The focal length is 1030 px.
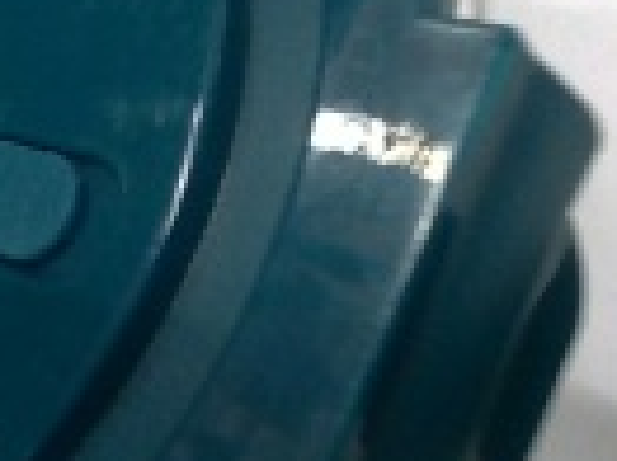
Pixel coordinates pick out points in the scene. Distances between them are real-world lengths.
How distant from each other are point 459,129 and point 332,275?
1.5 cm

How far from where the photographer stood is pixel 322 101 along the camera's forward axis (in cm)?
9.1

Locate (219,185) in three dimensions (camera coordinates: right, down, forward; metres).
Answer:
(-0.008, -0.004, 0.095)

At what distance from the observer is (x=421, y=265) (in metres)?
0.081

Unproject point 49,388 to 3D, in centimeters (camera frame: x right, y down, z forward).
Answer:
(-2.4, 1.5, 9.3)

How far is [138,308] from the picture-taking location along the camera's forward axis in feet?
0.302

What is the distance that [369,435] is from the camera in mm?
79

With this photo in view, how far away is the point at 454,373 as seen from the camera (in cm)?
8.4

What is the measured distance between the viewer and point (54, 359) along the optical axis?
0.095 meters

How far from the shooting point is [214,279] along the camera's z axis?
91mm

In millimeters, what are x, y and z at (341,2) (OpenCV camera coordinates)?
(3, -20, 94)

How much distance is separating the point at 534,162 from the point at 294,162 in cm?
2.0

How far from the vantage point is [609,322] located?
143 millimetres

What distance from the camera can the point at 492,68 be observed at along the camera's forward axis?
0.276 feet
